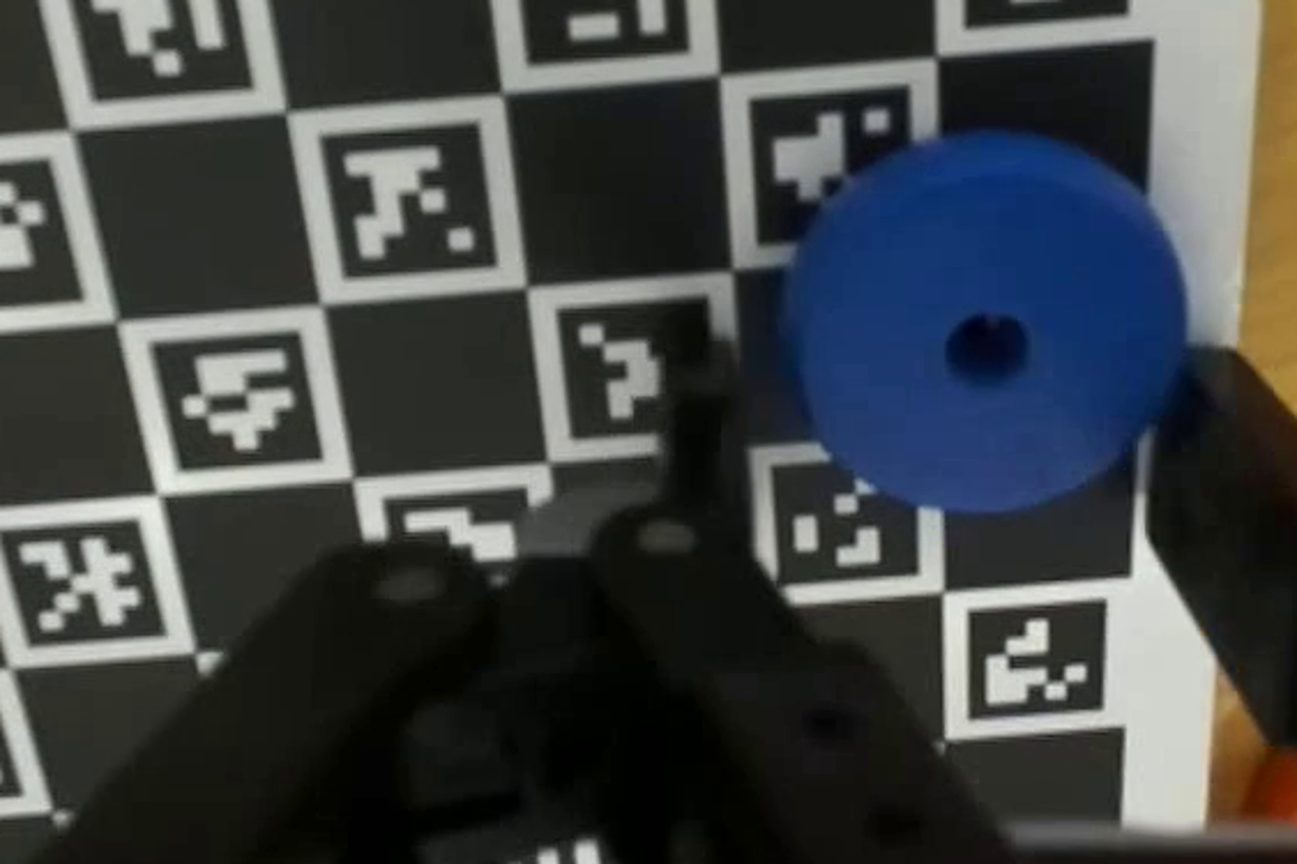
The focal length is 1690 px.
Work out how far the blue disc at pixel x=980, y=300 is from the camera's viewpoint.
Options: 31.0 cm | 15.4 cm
15.4 cm
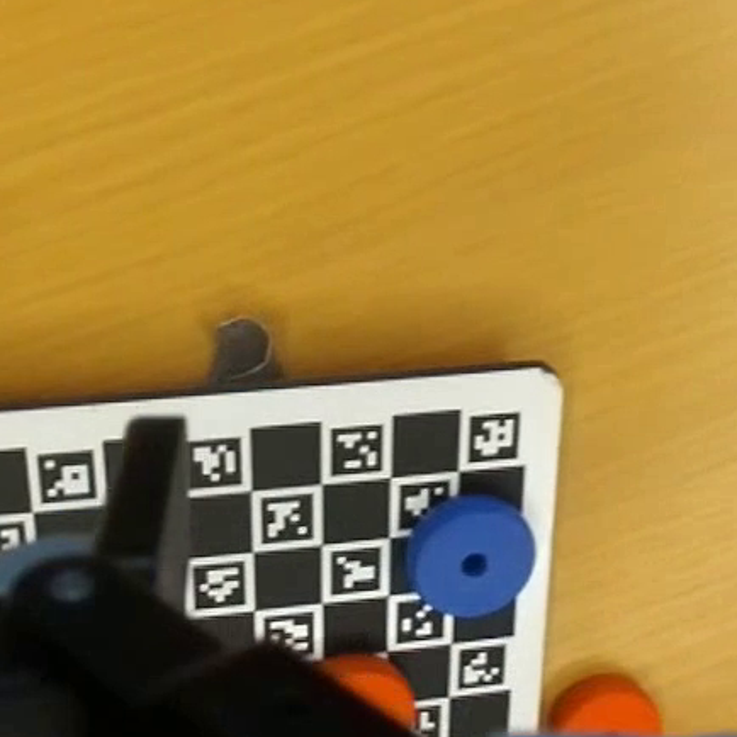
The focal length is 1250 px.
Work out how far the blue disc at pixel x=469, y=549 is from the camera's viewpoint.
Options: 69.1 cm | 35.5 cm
35.5 cm
